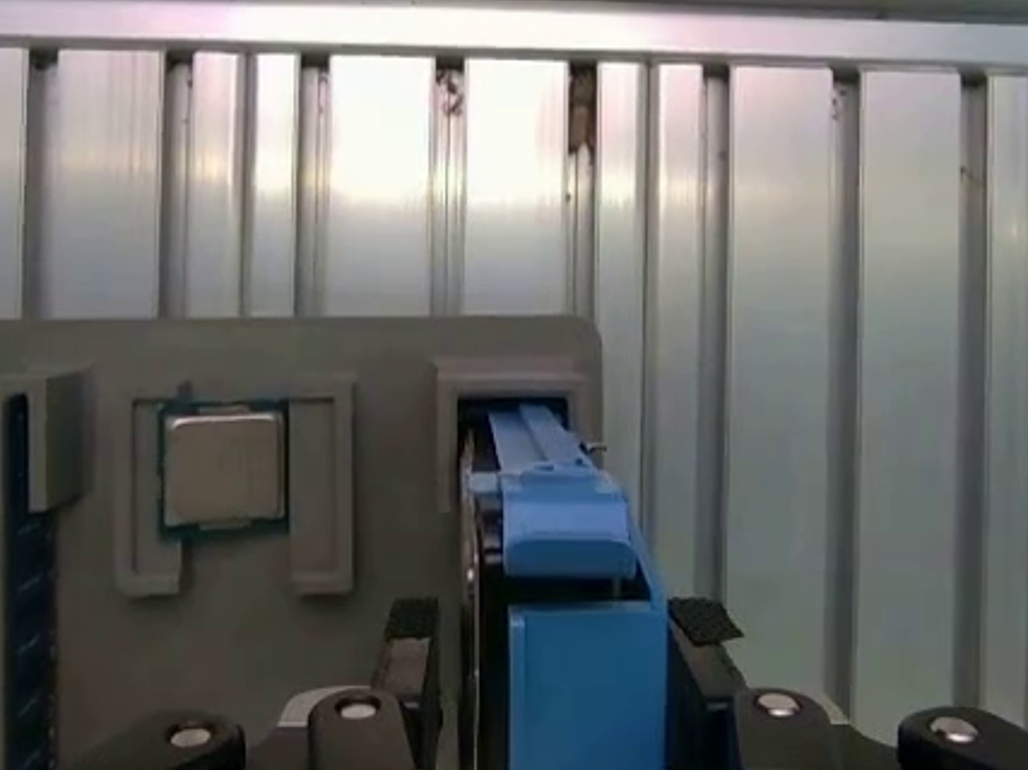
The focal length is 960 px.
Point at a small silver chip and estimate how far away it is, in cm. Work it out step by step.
Location: (220, 453)
Endpoints: (164, 469), (282, 469)
Size in pixels = 282 - 164 = 118 px
Actual size: about 3.1 cm
Distance = focal length * actual size / size in pixels = 960 * 3.1 / 118 = 25.2 cm
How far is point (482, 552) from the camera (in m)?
0.128
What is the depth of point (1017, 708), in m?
0.286
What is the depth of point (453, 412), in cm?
23.8
